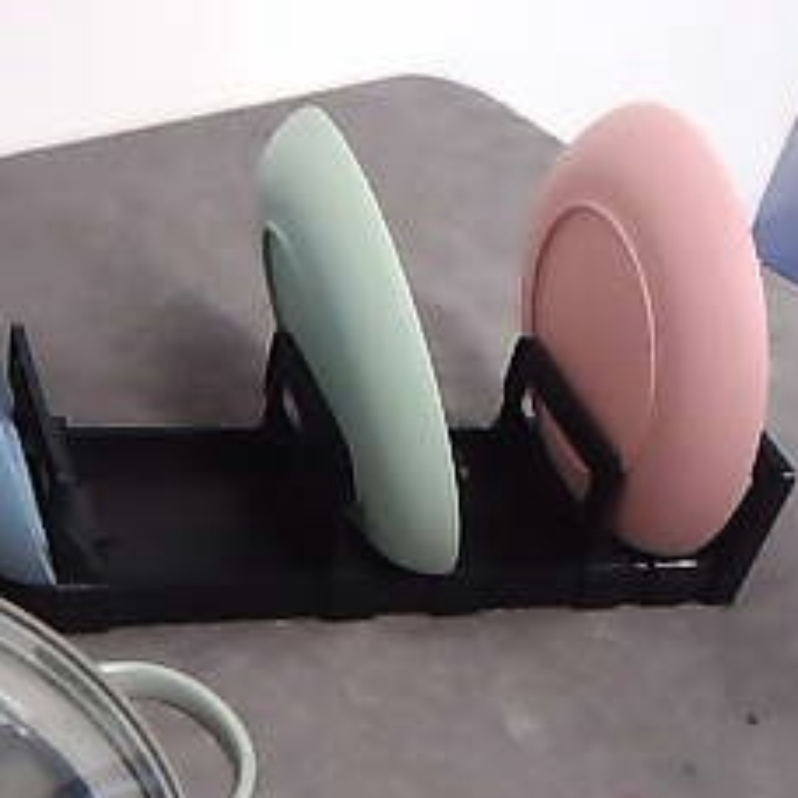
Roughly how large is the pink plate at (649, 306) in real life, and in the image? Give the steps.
Actual span ≈ 16.9 cm
Edges: (578, 142), (739, 500)
Span in the image = sqrt((739 - 578)^2 + (500 - 142)^2) = 393 px
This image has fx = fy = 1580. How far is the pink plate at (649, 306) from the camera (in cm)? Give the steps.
Distance = focal length * actual span / span in the image = 1580 * 16.9 / 393 = 67.9 cm
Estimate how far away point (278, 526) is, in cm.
72.3
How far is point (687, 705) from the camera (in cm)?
70.7
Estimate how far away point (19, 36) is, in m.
0.91
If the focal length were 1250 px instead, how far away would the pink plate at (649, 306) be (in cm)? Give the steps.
Distance = focal length * actual span / span in the image = 1250 * 16.9 / 393 = 53.8 cm
